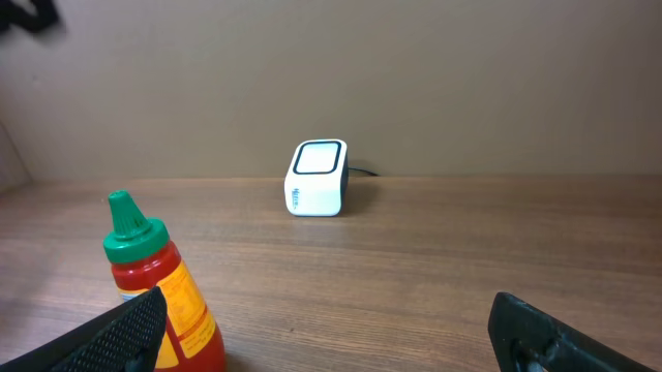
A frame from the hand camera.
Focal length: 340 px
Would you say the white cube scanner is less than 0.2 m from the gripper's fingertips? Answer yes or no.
No.

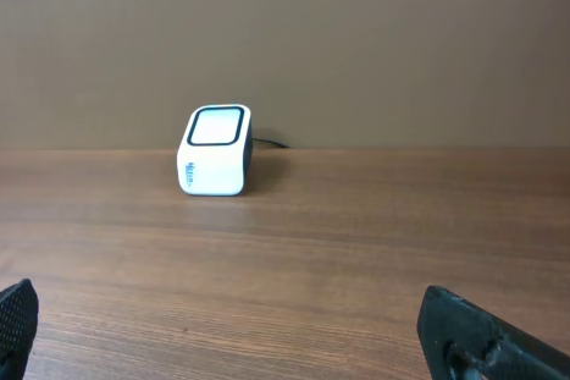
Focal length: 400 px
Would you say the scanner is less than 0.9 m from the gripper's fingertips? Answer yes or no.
Yes.

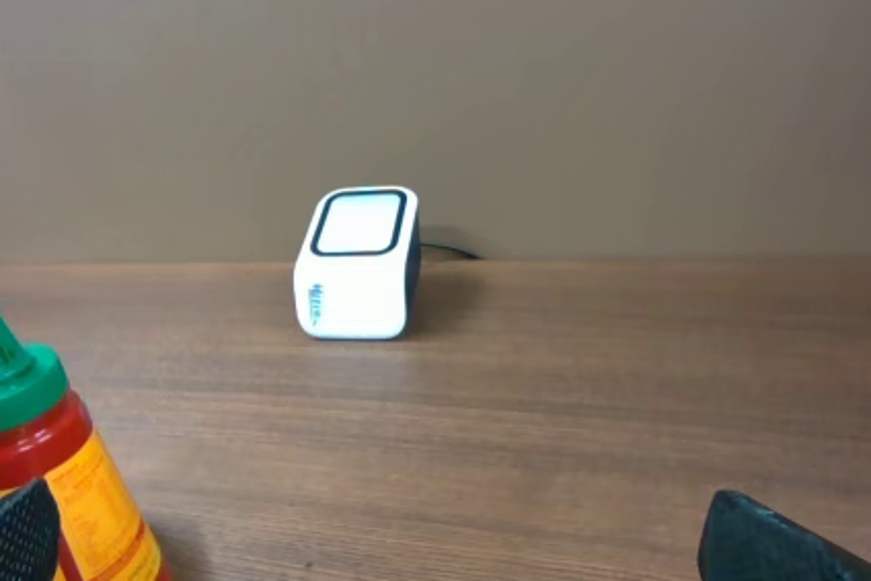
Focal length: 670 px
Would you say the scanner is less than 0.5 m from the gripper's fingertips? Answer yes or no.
Yes.

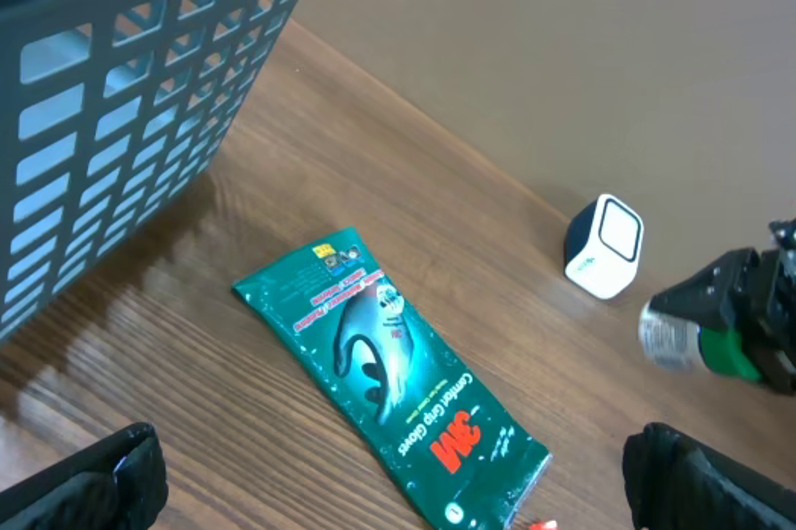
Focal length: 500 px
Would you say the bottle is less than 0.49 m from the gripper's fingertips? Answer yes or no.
Yes.

